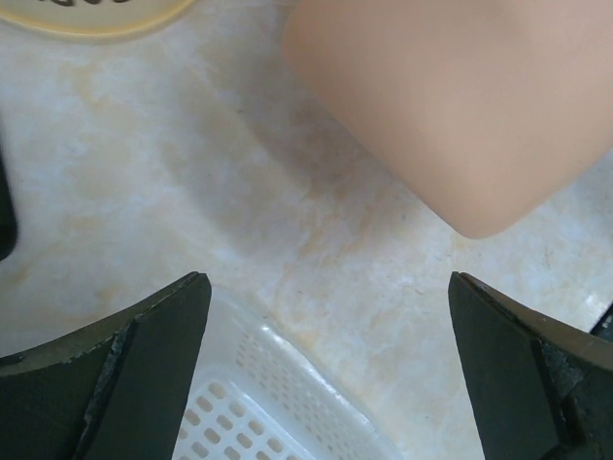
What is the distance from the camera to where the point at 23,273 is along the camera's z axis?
0.315m

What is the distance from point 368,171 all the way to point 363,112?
0.568 feet

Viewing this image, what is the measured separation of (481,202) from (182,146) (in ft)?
0.795

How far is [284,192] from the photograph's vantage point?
37.0 cm

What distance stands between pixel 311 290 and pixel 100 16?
26.7 centimetres

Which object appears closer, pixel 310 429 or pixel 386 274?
pixel 310 429

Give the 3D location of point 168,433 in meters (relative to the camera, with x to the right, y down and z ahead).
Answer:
(-0.037, 0.055, 0.114)

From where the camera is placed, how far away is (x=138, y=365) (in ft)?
0.319

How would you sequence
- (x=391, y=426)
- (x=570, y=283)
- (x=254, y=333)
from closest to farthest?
(x=254, y=333), (x=391, y=426), (x=570, y=283)

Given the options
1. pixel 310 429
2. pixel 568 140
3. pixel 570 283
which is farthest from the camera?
pixel 570 283

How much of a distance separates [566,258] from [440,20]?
352mm

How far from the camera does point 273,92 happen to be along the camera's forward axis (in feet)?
1.241

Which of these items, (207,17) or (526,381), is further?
(207,17)

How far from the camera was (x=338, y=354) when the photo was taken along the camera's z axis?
36.5 centimetres

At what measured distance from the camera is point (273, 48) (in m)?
0.383

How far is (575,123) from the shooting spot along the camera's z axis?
0.676 ft

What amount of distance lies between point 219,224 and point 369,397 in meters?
0.200

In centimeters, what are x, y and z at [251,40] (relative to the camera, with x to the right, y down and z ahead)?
(-4.9, -17.0, 37.9)

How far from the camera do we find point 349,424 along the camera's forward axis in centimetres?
34.7

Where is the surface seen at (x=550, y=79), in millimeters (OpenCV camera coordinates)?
(119, -73, 197)

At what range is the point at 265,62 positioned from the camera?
0.379 metres

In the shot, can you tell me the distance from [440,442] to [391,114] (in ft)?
1.031

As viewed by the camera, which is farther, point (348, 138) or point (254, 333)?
point (348, 138)
